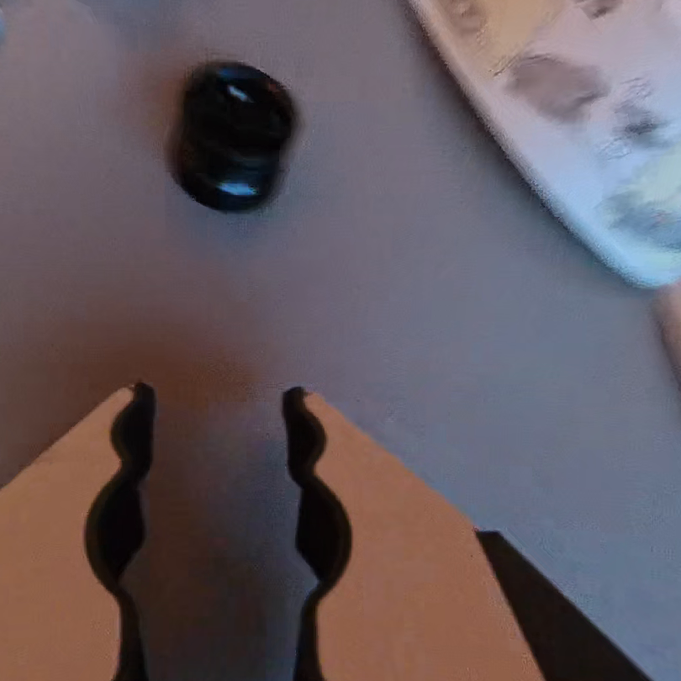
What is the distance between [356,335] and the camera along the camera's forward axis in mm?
182

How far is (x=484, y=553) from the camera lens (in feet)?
0.298

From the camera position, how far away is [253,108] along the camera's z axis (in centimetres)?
18.3

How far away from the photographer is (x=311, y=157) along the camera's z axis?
20.6 centimetres

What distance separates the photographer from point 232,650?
13.3 cm

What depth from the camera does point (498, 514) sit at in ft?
0.555

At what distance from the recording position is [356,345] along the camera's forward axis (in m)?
0.180

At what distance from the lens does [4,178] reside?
170mm
